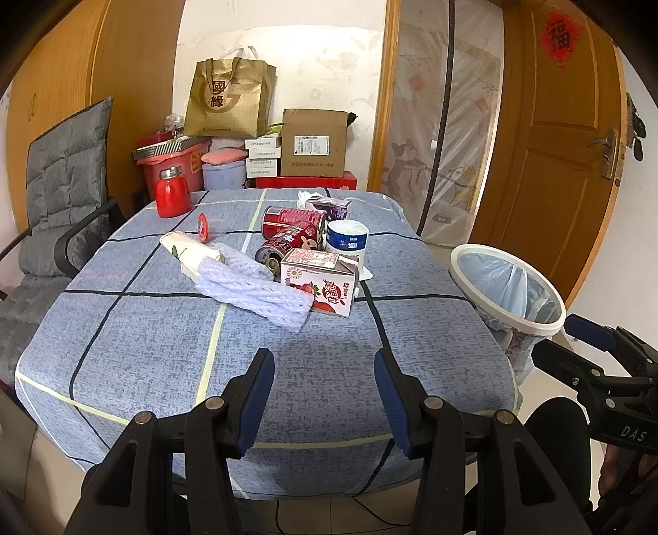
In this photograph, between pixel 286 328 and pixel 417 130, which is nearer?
pixel 286 328

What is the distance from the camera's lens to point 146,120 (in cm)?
64.3

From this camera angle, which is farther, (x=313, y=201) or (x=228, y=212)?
(x=228, y=212)

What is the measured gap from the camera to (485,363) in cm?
21.4

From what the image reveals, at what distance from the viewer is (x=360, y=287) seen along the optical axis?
297 mm

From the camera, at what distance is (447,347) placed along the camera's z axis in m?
0.224

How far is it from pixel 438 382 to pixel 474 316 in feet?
0.410

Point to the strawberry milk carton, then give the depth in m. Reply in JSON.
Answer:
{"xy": [318, 283], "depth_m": 0.237}

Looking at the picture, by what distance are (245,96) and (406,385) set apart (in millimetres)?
944

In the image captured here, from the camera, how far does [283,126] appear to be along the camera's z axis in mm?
769

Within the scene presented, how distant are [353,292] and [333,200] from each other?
21.1 centimetres

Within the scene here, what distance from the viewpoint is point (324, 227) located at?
0.365 m

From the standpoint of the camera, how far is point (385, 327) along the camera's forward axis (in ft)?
0.791

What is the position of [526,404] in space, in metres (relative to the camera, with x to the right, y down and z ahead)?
(0.579, 0.337, 0.499)

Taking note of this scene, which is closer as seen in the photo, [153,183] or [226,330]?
[226,330]

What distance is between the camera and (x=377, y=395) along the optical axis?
18.2 centimetres

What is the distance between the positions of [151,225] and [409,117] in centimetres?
133.5

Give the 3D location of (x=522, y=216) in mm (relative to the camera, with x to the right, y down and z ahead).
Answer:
(951, -344, 920)

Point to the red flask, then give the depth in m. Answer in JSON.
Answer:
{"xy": [172, 192], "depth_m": 0.430}
